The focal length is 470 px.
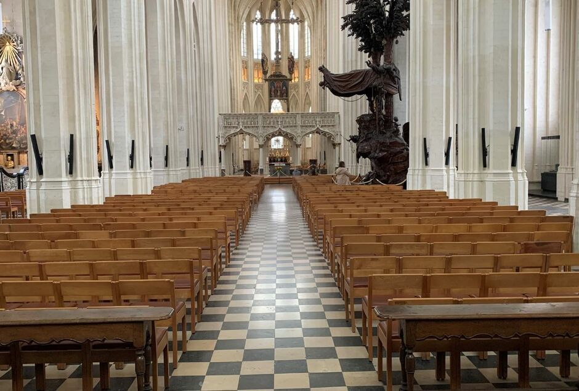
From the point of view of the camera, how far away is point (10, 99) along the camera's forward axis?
26.9 meters

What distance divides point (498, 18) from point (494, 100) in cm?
195

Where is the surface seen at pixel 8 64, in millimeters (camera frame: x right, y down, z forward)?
(-15794, -7369, 26578)

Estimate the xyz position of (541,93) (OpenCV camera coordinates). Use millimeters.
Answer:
(11774, -4784, 22141)

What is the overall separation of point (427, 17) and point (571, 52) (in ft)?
26.1

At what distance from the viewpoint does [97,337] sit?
3020 mm

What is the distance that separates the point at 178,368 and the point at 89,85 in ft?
34.1

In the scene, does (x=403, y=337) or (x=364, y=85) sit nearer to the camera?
(x=403, y=337)

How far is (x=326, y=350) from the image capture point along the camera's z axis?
14.9ft

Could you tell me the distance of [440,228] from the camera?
22.6 ft

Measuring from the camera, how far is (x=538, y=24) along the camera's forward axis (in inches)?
859

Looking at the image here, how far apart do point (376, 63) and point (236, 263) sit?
15.0 m

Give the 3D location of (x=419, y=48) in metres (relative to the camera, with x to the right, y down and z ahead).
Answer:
(4.50, -5.07, 16.36)

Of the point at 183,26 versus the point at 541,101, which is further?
the point at 183,26

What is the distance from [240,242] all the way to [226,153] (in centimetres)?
2982

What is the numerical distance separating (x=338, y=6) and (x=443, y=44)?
22.6 meters

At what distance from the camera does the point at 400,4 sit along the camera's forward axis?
19750 millimetres

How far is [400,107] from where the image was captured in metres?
27.5

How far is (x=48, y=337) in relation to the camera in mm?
3023

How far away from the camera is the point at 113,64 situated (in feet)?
52.2

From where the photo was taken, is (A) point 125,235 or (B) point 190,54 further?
(B) point 190,54

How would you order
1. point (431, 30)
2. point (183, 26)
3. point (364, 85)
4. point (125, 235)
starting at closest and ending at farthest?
1. point (125, 235)
2. point (431, 30)
3. point (364, 85)
4. point (183, 26)

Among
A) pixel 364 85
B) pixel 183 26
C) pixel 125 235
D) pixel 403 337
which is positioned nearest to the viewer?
pixel 403 337
